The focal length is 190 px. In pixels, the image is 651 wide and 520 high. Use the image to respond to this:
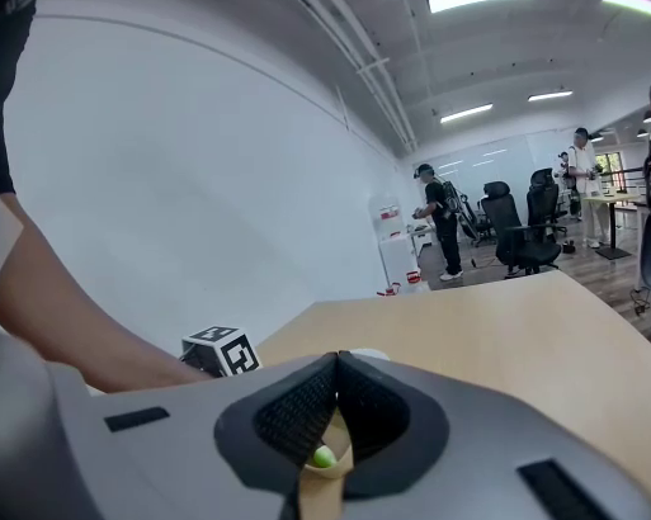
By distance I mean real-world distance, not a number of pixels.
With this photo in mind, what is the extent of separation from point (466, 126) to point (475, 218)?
2.29 m

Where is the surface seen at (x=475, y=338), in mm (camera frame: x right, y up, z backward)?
(321, -173, -331)

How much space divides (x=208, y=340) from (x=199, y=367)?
0.164 feet

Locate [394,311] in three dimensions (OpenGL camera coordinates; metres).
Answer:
(0.224, -0.171, -0.597)

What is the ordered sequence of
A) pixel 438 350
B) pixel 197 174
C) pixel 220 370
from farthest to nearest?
pixel 197 174 → pixel 438 350 → pixel 220 370

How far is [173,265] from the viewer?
1.552 feet

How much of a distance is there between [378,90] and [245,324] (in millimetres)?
2785

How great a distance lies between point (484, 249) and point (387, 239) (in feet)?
8.95

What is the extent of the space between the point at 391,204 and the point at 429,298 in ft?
4.29

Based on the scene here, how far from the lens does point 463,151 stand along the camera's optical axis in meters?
3.45

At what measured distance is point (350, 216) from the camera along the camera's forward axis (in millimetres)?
1444

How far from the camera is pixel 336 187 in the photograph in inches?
52.44

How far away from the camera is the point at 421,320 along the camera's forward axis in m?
0.49

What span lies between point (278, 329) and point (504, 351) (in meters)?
0.72

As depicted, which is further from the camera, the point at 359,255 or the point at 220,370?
the point at 359,255

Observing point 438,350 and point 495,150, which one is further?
point 495,150

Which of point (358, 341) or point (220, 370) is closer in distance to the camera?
point (220, 370)

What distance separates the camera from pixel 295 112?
3.436 feet

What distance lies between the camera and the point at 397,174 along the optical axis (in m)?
3.62

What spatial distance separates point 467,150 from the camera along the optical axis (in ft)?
11.12

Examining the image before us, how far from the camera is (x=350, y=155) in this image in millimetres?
1690

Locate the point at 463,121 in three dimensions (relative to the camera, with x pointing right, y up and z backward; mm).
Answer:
(3165, 3260, -3214)

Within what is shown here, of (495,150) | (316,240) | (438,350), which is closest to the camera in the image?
(438,350)
